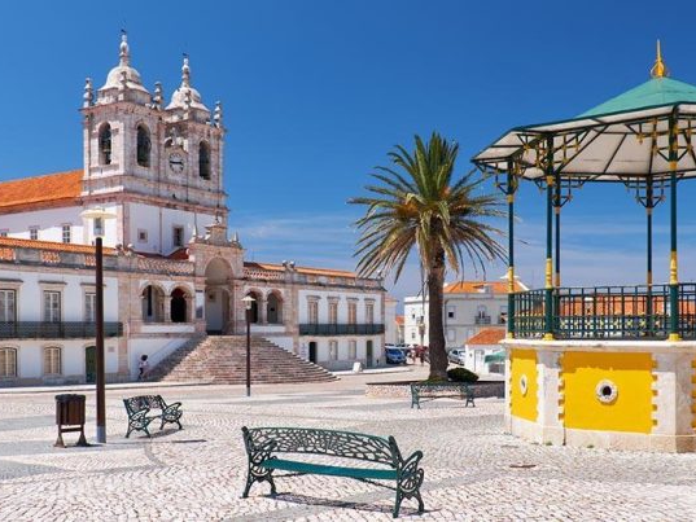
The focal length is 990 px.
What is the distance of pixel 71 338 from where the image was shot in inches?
1661

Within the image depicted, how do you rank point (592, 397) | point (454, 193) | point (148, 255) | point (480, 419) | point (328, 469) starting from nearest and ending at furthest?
point (328, 469) < point (592, 397) < point (480, 419) < point (454, 193) < point (148, 255)

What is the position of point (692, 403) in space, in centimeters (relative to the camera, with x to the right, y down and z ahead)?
(509, 210, 1453)

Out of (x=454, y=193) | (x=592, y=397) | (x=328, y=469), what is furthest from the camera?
(x=454, y=193)

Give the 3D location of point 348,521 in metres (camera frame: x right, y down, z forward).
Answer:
(0.00, 2.69, 10.18)

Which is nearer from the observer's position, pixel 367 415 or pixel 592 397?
pixel 592 397

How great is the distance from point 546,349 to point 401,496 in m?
6.19

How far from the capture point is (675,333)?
14723mm

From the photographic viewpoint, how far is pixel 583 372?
15.4m

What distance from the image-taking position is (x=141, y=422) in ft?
60.6

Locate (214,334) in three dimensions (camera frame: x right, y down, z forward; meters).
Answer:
(-7.10, 3.93, 52.55)

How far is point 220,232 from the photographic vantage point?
5202cm

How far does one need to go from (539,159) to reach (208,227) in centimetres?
3649

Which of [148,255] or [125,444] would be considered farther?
[148,255]

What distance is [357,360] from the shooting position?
60966 mm

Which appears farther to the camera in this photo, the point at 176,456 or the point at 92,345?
the point at 92,345

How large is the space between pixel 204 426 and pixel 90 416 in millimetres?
4740

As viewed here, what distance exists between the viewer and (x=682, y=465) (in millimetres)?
13475

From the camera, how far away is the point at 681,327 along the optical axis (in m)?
15.0

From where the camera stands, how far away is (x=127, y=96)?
168 ft

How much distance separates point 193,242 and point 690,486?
40.1 m

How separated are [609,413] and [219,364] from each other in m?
31.8

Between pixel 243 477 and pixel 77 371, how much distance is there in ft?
103
